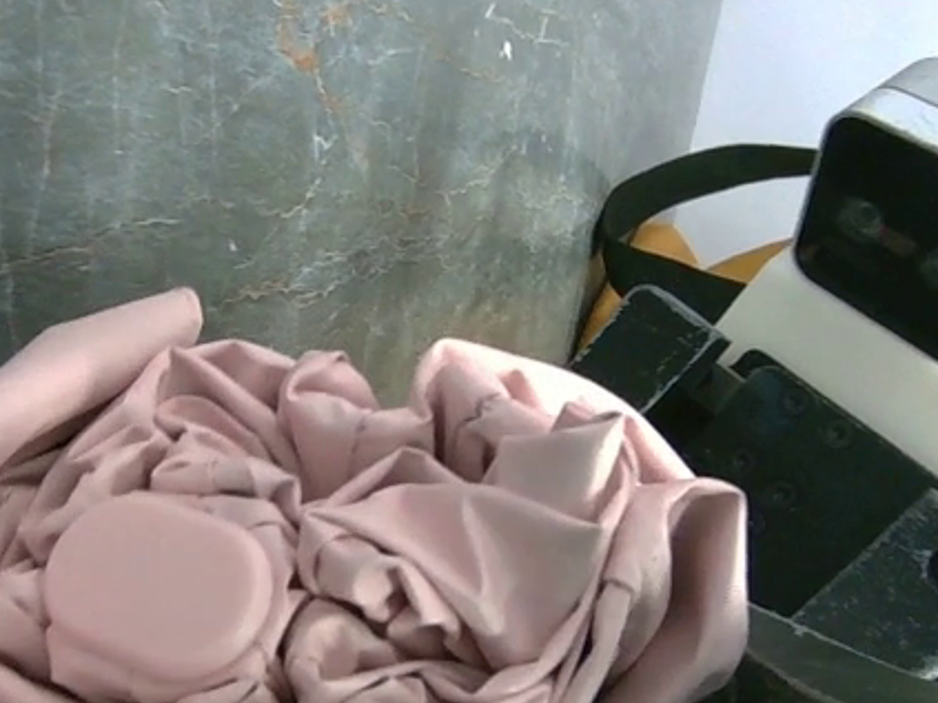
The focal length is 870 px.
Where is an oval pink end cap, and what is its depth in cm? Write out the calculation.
Position in the image: (158, 582)
Edges: (59, 539), (253, 636)
Size in pixels = sqrt((253 - 59)^2 + (636 - 539)^2) = 217 px
Actual size ≈ 2.0 cm
Depth = focal length * actual size / size in pixels = 870 * 2.0 / 217 = 8.0 cm
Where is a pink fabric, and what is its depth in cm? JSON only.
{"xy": [247, 642], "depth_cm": 7.3}
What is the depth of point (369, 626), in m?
0.08
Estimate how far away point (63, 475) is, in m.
0.09
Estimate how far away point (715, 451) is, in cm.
16.3
